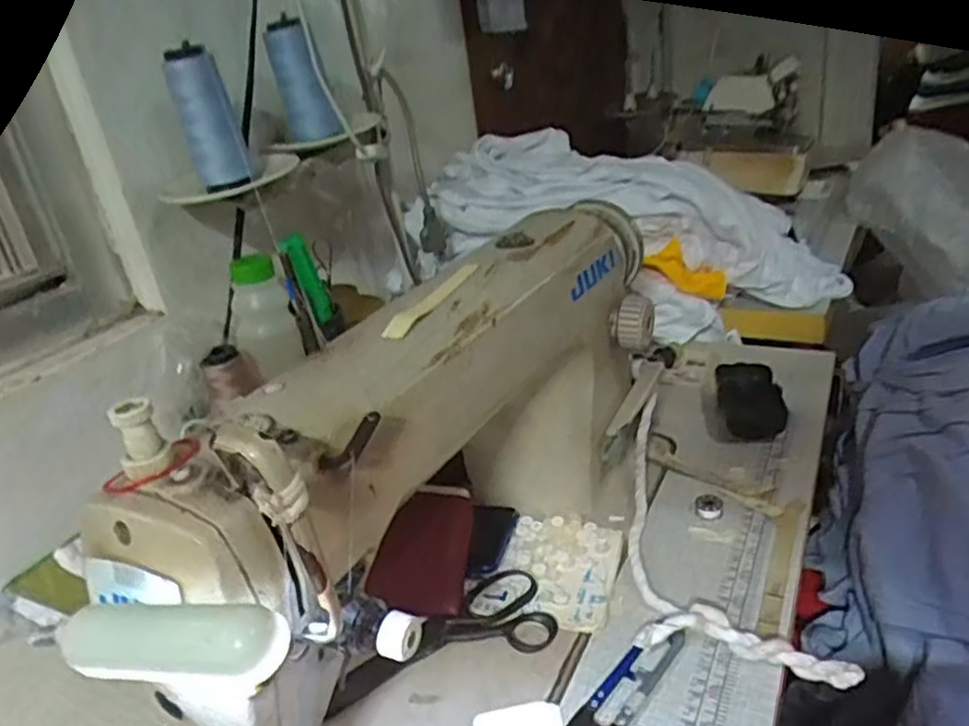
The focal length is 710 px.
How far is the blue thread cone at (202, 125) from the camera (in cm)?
61.2
